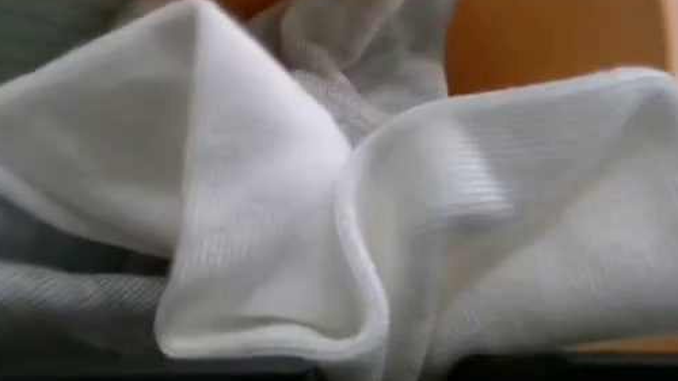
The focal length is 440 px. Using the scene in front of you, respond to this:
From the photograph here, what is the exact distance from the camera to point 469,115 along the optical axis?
0.066m

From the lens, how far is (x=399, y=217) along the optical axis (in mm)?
68

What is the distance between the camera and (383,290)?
64mm

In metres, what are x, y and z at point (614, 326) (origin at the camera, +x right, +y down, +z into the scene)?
(0.038, 0.019, 0.061)

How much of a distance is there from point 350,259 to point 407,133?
0.021m

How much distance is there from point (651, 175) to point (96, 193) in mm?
97

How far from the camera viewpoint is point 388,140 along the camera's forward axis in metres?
0.070

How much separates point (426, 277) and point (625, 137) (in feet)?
0.116

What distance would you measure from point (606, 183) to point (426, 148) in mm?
26

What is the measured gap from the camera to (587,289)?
6.1 centimetres

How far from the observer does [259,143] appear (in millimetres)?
72

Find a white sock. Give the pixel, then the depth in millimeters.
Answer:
(292,213), 71 millimeters

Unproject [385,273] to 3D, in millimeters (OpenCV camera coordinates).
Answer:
(7, 13, 68)

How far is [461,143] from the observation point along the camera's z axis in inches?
2.59

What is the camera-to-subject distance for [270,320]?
0.221 ft
